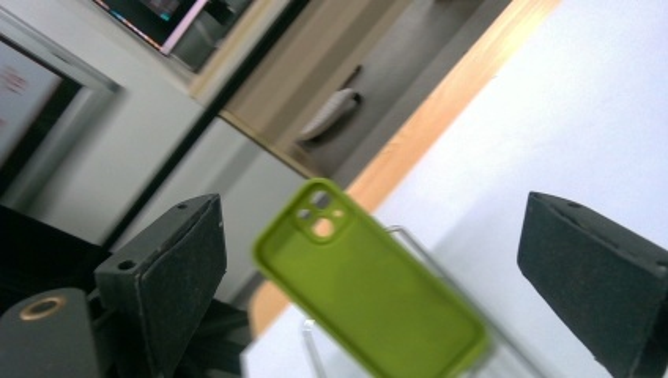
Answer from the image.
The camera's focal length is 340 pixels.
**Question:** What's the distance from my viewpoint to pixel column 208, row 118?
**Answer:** 96.5 centimetres

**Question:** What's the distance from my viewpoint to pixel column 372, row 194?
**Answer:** 39.9 centimetres

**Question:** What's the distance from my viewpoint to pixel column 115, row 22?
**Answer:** 129.1 centimetres

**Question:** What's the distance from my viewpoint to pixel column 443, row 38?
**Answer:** 164.5 centimetres

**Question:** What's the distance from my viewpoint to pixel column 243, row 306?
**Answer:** 166.6 centimetres

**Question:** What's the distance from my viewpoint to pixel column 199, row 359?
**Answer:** 119.9 centimetres

